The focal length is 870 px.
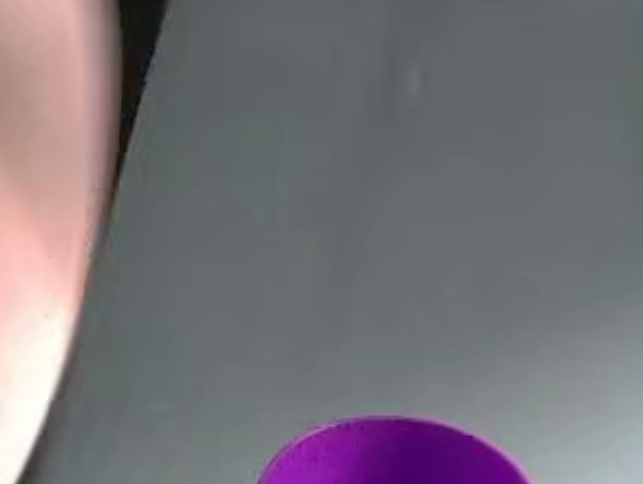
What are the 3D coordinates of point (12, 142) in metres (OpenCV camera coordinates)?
(-0.072, -0.023, 0.204)

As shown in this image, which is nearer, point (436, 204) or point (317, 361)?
point (317, 361)

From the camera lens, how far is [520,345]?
80.3cm

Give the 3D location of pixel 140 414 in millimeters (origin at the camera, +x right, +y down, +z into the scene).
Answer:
(-159, 151, 767)

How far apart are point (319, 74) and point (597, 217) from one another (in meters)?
0.311

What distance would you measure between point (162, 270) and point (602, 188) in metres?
0.435

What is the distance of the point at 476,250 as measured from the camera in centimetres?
83.0

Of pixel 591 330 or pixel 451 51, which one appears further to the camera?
pixel 451 51

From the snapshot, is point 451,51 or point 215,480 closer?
point 215,480

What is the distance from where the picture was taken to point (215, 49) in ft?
2.901

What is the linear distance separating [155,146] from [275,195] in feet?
0.415

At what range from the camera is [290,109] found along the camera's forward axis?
866mm

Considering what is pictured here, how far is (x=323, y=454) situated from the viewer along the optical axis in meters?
0.157

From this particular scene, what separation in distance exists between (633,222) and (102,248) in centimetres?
51.1

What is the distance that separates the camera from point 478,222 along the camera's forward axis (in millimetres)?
840

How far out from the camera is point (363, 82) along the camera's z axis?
88.0cm

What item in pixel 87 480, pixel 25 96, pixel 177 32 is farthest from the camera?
pixel 177 32

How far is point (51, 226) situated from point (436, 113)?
69.4 cm

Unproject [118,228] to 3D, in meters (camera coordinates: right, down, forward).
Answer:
(-0.191, -0.013, 0.820)

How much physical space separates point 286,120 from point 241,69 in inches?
2.84

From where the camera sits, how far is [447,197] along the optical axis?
845 millimetres

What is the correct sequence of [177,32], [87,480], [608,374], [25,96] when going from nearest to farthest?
[25,96] < [87,480] < [608,374] < [177,32]

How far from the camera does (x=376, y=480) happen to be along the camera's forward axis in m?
0.161
